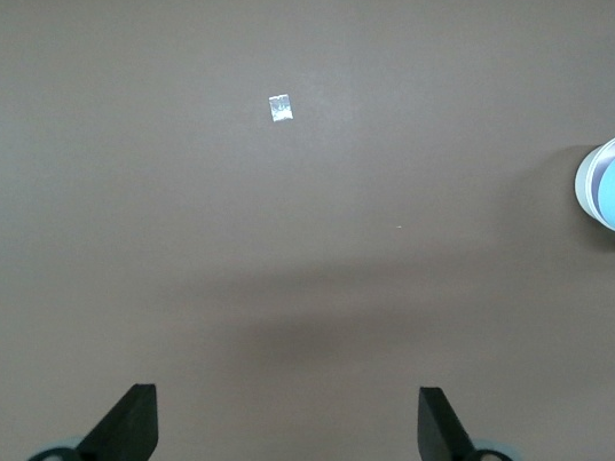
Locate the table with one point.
[288, 429]
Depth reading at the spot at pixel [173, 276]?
0.57 meters
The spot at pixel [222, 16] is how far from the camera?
0.53 meters
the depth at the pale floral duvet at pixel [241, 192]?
not in the image
